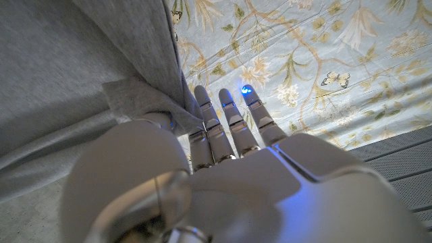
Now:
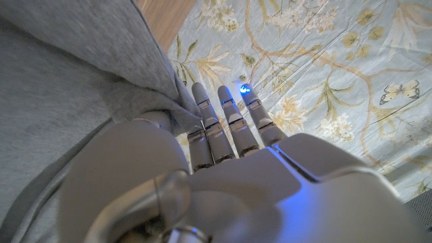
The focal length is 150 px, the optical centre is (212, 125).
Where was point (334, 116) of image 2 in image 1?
[288, 84]
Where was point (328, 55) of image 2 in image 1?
[299, 31]
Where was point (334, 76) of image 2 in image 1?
[298, 51]
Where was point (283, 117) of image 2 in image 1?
[253, 73]
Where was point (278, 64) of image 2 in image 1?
[261, 25]
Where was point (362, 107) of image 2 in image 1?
[309, 83]
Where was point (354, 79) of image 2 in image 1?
[311, 59]
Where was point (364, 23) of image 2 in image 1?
[332, 13]
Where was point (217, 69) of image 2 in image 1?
[211, 10]
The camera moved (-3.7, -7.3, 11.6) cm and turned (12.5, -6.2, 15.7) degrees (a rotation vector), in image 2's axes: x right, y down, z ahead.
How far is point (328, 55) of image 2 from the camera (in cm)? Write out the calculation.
Match in image 1: (299, 31)
Lens distortion: small, but non-square pixels can throw off triangulation
Estimated depth ~ 37.6 cm
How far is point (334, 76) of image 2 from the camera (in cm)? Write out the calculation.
Match in image 1: (298, 51)
Lens distortion: small, but non-square pixels can throw off triangulation
Estimated depth ~ 38.8 cm
